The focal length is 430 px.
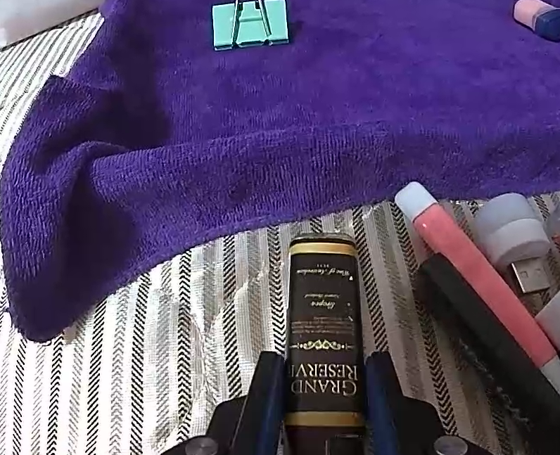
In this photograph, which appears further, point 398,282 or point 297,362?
point 398,282

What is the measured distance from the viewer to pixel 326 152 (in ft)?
0.433

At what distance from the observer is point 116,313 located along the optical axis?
140mm

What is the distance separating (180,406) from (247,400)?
0.037 m

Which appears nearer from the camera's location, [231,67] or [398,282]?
[398,282]

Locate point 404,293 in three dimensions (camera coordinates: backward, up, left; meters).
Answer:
(-0.137, -0.022, -0.041)

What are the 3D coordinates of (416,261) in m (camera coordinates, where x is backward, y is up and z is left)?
(-0.144, -0.011, -0.047)

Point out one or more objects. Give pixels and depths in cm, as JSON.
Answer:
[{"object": "pink tube", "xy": [478, 276], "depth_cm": 12.3}, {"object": "black case", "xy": [506, 367], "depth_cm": 10.2}, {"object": "small white USB light", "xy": [513, 233], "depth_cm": 12.6}, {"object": "green binder clip", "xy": [250, 22], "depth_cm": 22.1}, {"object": "pink-and-blue eraser", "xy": [541, 15], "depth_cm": 22.1}, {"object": "purple towel", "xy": [365, 100], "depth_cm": 19.1}]

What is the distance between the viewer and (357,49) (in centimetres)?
21.8

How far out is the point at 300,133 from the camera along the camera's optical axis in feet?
0.426

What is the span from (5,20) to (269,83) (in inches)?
9.42

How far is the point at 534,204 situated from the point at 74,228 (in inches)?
6.70

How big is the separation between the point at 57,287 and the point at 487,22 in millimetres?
284

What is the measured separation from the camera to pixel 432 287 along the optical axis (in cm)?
12.2

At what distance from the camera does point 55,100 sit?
0.450ft

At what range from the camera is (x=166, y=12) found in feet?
0.793

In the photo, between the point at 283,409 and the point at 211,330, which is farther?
the point at 211,330

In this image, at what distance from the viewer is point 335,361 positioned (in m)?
0.114
